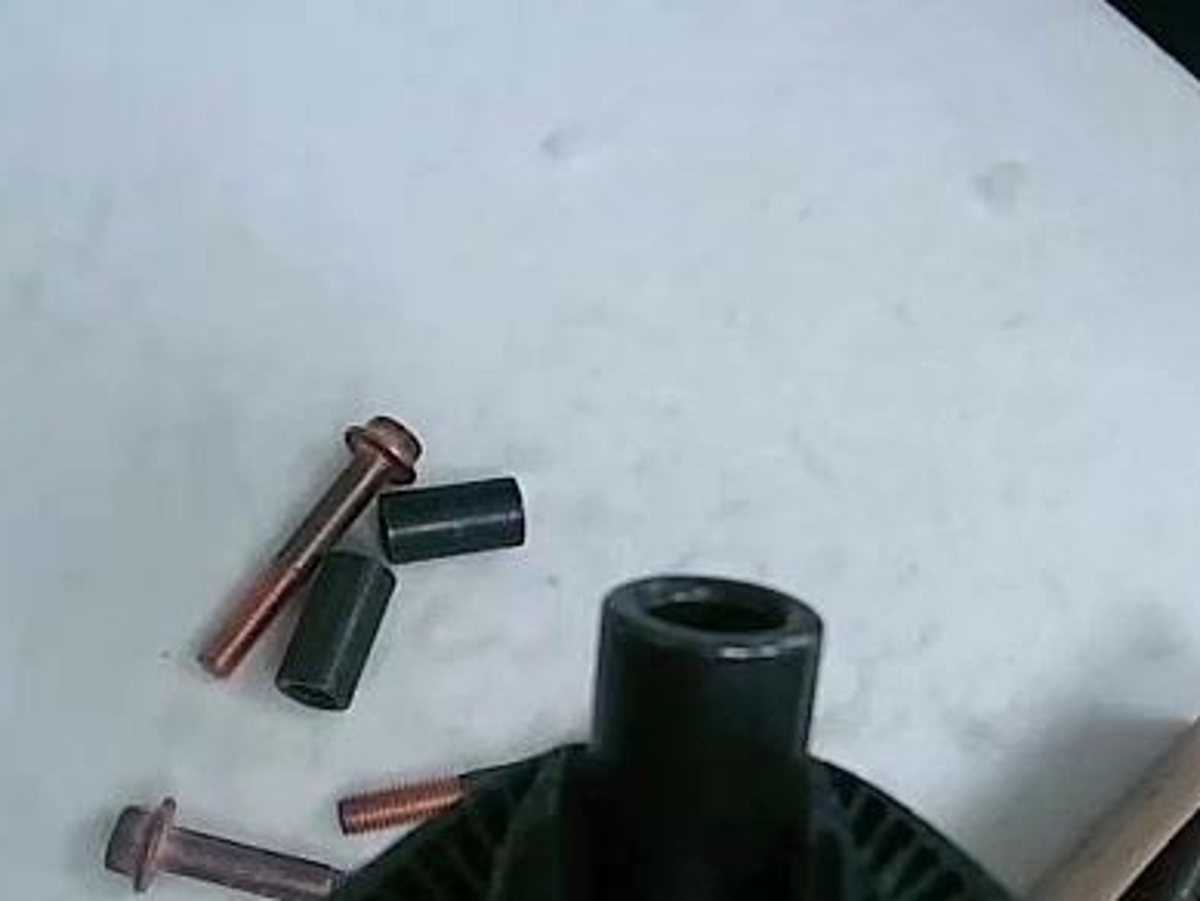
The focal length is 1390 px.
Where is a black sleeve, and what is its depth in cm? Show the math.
Location: (707, 708)
Edge pixels: (563, 794), (811, 820)
Size in the image = √((811 - 563)² + (820 - 794)²) = 249 px
True size ≈ 2.3 cm
Depth = focal length · true size / size in the image = 1390 · 2.3 / 249 = 12.8 cm
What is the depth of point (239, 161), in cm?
38.4
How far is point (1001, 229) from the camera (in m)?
0.435
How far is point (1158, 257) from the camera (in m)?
0.445
